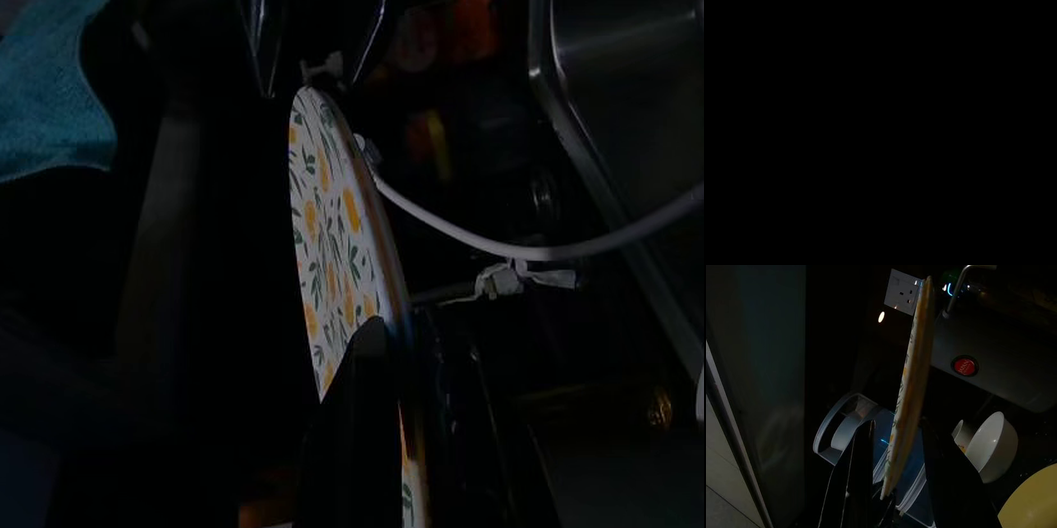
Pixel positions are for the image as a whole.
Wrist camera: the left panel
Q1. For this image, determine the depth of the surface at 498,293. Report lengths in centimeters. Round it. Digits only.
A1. 56

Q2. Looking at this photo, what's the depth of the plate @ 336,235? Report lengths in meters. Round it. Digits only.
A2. 0.16

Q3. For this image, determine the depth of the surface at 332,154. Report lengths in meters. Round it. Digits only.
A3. 0.14

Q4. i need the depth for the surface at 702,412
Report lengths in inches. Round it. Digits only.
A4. 15

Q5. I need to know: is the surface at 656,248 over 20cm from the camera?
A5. yes

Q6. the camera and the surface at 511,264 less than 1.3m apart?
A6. yes

